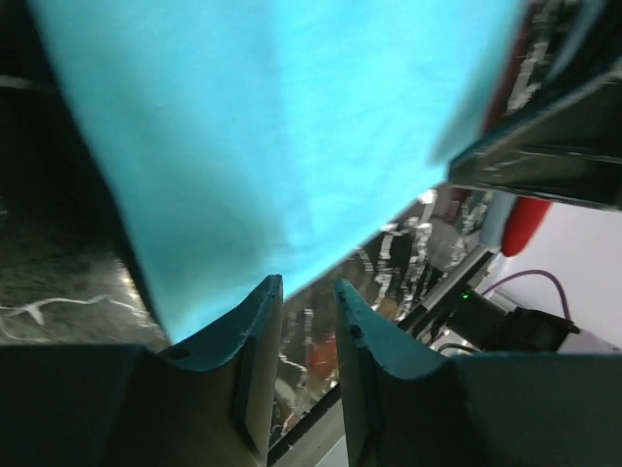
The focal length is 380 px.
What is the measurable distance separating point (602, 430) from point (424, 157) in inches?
7.56

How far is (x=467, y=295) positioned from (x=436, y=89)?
1.284ft

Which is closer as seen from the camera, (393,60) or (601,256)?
(393,60)

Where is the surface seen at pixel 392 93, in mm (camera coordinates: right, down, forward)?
(34, -59, 161)

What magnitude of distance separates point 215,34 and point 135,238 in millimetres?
63

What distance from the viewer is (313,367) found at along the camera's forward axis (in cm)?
29.1

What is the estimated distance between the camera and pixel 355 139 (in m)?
0.158

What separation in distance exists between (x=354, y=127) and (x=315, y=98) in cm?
2.8

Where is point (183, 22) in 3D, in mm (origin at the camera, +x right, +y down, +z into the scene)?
(-30, -50, 90)

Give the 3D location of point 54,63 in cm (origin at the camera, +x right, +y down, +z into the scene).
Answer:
(-5.5, -3.7, 8.2)

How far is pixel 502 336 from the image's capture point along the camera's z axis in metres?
0.465

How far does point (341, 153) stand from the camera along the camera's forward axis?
0.511 ft

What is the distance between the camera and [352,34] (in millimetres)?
129

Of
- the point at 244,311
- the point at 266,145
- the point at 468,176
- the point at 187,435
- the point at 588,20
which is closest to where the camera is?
the point at 187,435

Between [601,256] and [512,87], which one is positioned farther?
[601,256]

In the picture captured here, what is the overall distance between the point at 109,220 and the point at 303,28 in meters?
0.081

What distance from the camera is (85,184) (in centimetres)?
10.0

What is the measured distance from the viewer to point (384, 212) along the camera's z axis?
0.681ft

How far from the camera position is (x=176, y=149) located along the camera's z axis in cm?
10.4

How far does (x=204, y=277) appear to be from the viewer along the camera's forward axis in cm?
13.6

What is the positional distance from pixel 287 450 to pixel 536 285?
2.036 ft

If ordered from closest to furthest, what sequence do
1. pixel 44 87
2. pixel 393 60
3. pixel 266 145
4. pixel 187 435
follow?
pixel 187 435
pixel 44 87
pixel 266 145
pixel 393 60
